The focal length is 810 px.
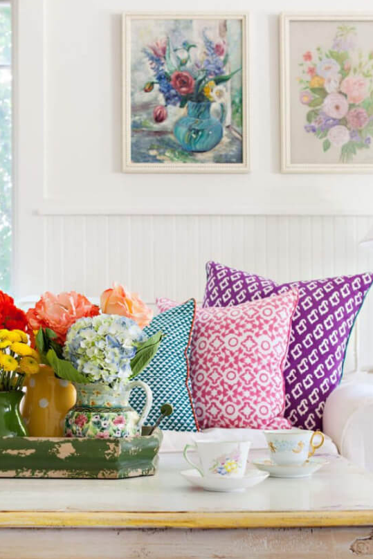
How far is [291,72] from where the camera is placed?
338cm

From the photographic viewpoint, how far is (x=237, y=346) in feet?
8.10

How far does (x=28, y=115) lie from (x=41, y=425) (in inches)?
79.7

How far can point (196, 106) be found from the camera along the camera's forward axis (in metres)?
3.34

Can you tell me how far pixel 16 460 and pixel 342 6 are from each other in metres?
2.66

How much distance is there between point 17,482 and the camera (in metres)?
1.32

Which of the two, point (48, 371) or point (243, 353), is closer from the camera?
point (48, 371)

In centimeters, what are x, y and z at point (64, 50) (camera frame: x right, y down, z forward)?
(-49, -91, 336)

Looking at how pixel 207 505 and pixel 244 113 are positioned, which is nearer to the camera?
pixel 207 505

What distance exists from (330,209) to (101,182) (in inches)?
36.4

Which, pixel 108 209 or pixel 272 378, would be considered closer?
pixel 272 378

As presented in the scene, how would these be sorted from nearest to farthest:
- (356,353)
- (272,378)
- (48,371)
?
(48,371)
(272,378)
(356,353)

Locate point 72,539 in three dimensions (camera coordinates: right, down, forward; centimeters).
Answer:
(-15, 35, 106)

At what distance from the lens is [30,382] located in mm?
1590

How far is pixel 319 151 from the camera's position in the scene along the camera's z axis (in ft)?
11.0

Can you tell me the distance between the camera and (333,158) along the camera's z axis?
3.35m

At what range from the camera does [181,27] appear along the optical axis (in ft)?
11.1

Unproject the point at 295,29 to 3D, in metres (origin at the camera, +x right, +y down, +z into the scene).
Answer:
(0.44, -0.99, 3.39)

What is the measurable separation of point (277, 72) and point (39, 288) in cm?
129

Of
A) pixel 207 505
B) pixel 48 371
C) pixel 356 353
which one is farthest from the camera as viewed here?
pixel 356 353

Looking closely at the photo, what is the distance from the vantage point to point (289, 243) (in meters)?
3.30

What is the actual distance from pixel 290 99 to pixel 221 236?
62cm

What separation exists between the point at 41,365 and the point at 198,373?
3.21 ft
